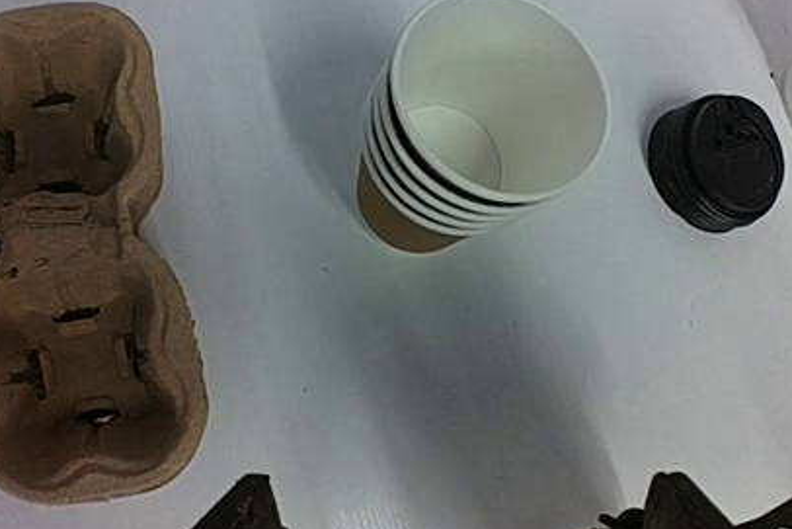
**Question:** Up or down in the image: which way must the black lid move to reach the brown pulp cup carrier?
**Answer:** down

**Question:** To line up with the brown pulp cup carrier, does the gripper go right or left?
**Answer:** left

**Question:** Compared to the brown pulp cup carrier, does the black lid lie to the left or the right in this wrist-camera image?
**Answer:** right

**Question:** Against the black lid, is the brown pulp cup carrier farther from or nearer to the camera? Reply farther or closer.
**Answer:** closer

